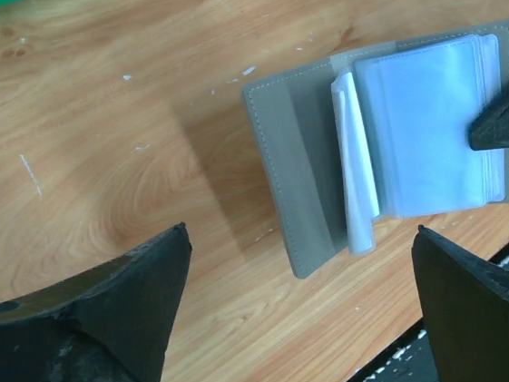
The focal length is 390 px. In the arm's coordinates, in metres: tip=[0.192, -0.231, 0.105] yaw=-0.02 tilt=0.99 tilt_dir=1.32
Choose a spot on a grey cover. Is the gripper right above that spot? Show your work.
Grey cover: at (288, 99)
Where the gripper would land: (247, 224)
Offset right in the image: about 0.007 m
Offset up in the image: about 0.064 m
Image right, in the arm's axes = (cos(yaw), sin(yaw)) = (cos(-0.02), sin(-0.02)) = (1.000, -0.020)
Image up, in the arm's axes = (-sin(yaw), cos(yaw)) = (0.020, 1.000)
Move = offset right * image right + offset up * image up = 0.007 * (1.000, -0.020) + 0.064 * (0.020, 1.000) = (0.008, 0.064) m
Goal = tip + move = (0.192, -0.231) + (0.008, 0.064) = (0.200, -0.167) m
Length of the move = sqrt(0.008^2 + 0.064^2) = 0.064 m
Lined up (within 0.02 m)? 0.064 >= 0.02, so no
